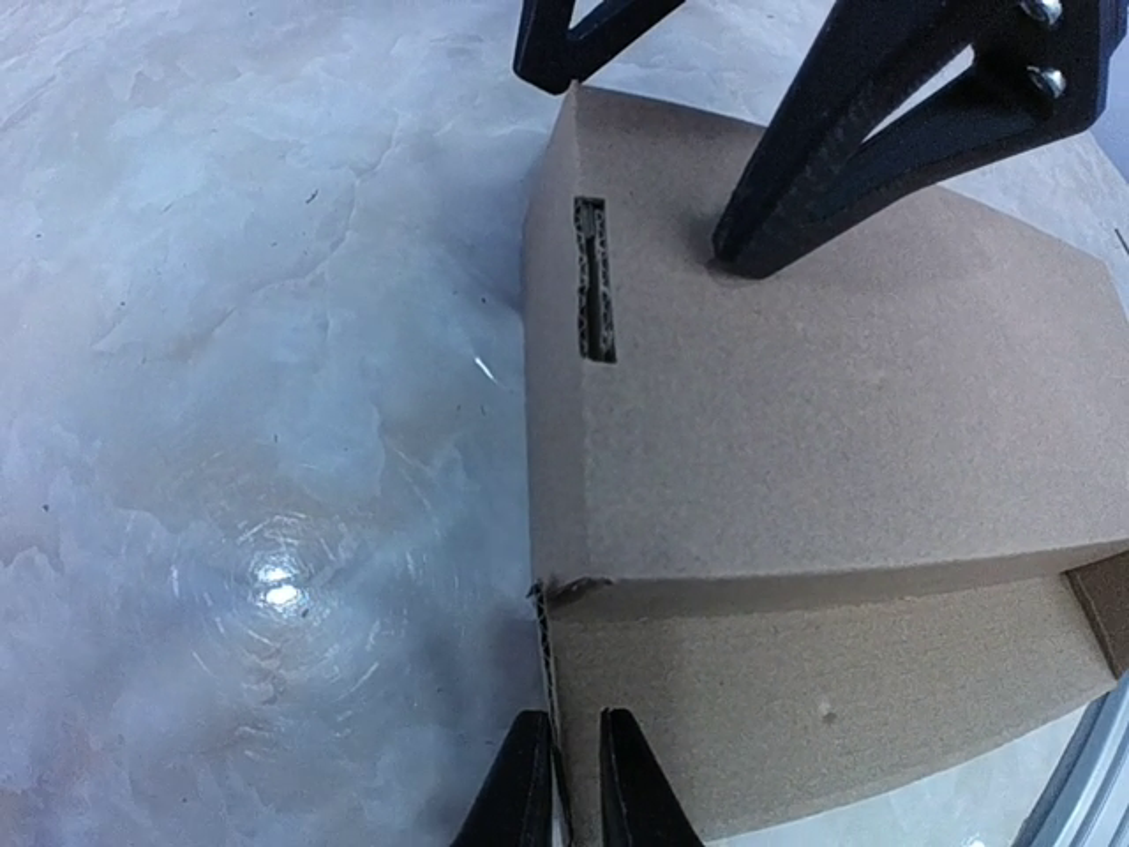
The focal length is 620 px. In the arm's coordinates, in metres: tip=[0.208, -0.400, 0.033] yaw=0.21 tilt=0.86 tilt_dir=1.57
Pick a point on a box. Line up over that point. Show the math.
Box: pixel (821, 480)
Where the gripper would land: (546, 721)
Offset right in the picture ≈ 0.033 m
Offset up in the picture ≈ 0.037 m
Picture right, in the arm's axes = (cos(yaw), sin(yaw)) = (cos(0.21), sin(0.21)) = (0.978, 0.208)
Picture up, in the arm's axes = (-sin(yaw), cos(yaw)) = (-0.208, 0.978)
Move = offset right × picture right + offset up × picture up = 0.033 × (0.978, 0.208) + 0.037 × (-0.208, 0.978) = (0.025, 0.043) m
Target = tip + move = (0.208, -0.400) + (0.025, 0.043) = (0.233, -0.357) m
Distance to move = √(0.025² + 0.043²) = 0.050 m
Lined up before the move (within 0.02 m)? 0.050 ≥ 0.02, so no
